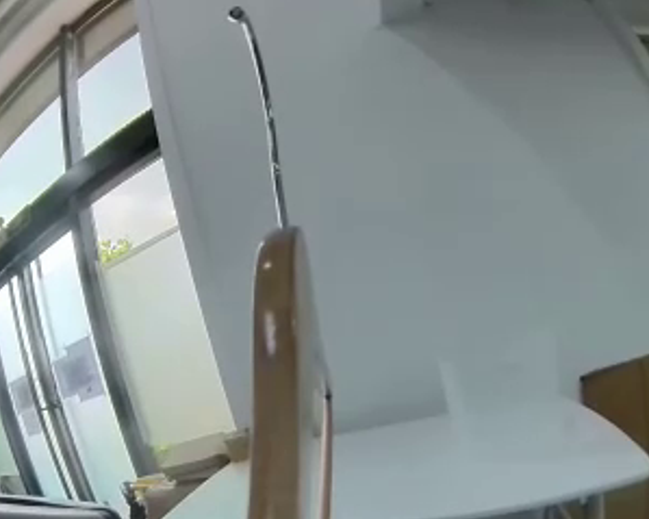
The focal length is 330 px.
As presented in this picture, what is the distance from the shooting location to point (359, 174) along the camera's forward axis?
1386 millimetres

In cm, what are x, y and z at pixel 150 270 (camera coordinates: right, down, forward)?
(-105.0, 2.0, 187.3)

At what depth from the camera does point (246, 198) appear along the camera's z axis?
57.38 inches

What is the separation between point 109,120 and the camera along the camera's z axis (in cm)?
216.9

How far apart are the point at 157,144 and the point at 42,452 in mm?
2550

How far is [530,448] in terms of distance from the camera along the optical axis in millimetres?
589

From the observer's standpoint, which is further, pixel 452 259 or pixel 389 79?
pixel 389 79

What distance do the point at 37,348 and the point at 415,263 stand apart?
2684 millimetres

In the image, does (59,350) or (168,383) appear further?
(59,350)

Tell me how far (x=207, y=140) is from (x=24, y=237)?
189.8 cm

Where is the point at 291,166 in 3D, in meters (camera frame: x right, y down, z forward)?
(-0.133, -0.401, 1.448)

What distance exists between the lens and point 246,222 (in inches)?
56.58

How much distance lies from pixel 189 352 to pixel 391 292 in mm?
1178

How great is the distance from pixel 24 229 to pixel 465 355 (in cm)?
312.0

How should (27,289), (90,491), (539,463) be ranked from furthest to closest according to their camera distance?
(27,289) → (90,491) → (539,463)

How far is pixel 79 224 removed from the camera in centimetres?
198.1

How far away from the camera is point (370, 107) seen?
56.63 inches

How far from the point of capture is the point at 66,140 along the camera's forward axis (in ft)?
7.088

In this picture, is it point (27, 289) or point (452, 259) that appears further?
point (27, 289)

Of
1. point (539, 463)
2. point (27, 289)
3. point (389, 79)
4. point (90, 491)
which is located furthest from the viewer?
point (27, 289)

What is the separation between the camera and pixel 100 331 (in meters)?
1.812

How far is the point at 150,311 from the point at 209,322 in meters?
0.701

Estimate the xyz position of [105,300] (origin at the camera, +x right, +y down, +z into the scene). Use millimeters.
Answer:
(-1438, 193, 1898)
